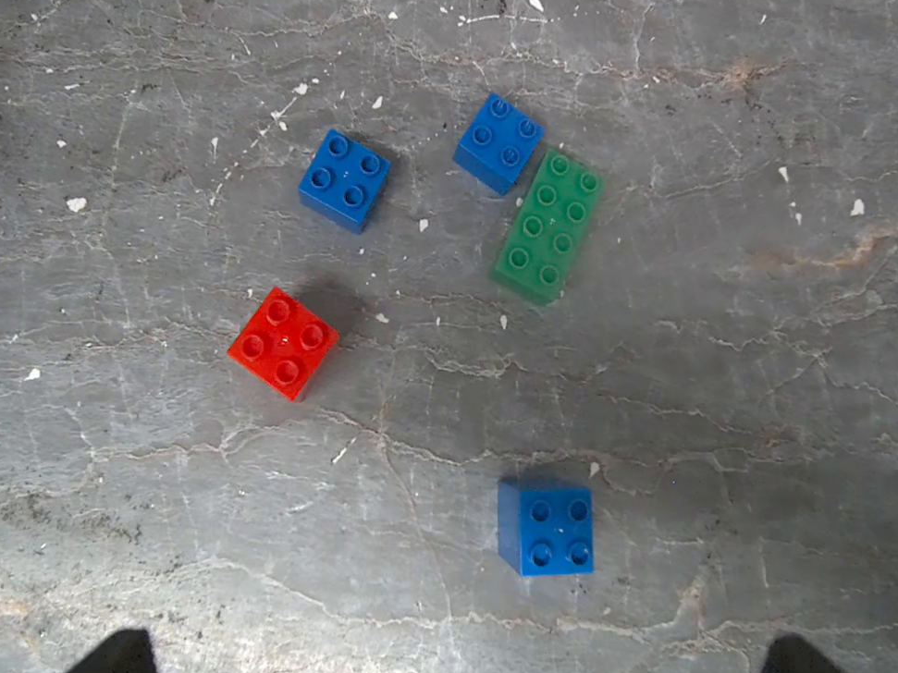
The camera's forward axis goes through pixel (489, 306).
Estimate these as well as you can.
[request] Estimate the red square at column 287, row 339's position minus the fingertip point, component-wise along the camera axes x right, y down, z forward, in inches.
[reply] (-2.9, -1.5, 6.1)
